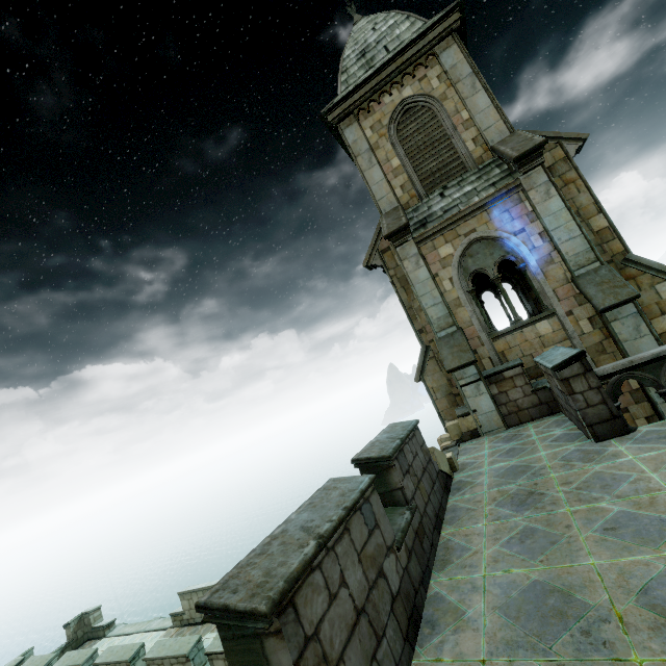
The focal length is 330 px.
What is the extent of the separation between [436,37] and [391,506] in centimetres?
1482

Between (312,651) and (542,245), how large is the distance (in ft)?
35.8

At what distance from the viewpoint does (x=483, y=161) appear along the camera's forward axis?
11.2 meters

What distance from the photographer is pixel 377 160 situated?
1273 centimetres

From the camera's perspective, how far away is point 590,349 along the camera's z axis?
30.6ft

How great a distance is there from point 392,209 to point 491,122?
13.5 feet

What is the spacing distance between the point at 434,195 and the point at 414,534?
423 inches

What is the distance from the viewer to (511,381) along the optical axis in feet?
31.9

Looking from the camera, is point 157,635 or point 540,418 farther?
point 157,635

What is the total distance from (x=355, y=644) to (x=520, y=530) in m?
3.17

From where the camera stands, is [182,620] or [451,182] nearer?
[451,182]

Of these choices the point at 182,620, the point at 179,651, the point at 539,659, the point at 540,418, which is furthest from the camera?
the point at 182,620

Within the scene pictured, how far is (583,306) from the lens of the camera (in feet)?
30.9

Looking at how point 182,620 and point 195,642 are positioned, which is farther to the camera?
point 182,620

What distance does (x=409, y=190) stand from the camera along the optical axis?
40.2 ft

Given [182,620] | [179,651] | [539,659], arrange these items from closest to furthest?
[539,659] < [179,651] < [182,620]

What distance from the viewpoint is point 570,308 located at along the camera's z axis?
31.3 feet

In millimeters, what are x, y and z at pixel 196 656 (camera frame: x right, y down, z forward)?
(-4305, 10166, 10477)

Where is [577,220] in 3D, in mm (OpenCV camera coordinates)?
(6910, -3197, 9430)

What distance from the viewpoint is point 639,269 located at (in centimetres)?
943

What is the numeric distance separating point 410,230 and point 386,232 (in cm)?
94

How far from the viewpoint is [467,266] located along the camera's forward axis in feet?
35.3

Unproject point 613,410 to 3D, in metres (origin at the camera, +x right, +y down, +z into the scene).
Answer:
(5.35, 1.48, 6.36)
